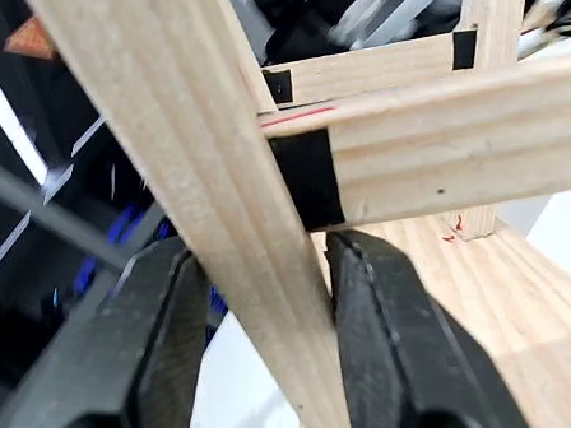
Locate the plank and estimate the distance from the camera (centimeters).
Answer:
(157, 50), 6.7 centimeters

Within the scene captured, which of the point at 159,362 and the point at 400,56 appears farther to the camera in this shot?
the point at 400,56

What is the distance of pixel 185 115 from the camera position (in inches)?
2.80

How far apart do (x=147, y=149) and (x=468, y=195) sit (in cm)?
7.0

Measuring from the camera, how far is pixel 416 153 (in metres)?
0.084

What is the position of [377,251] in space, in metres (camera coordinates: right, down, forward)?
(0.019, 0.008, 0.081)

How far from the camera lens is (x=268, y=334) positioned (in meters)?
0.095

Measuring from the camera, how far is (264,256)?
84 mm

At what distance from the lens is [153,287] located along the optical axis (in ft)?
0.231

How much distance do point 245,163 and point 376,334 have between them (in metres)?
0.039

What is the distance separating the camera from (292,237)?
3.25 inches

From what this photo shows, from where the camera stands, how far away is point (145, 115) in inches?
2.78

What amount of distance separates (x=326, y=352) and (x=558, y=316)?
14.6 centimetres

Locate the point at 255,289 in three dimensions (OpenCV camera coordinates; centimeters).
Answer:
(-0.7, 1.7, 8.8)

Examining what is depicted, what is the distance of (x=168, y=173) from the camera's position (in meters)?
0.075

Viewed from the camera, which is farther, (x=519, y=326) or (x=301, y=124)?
(x=519, y=326)

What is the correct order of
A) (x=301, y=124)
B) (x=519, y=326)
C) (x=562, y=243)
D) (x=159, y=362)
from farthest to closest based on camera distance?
(x=562, y=243)
(x=519, y=326)
(x=301, y=124)
(x=159, y=362)

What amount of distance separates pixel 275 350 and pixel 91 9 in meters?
0.083
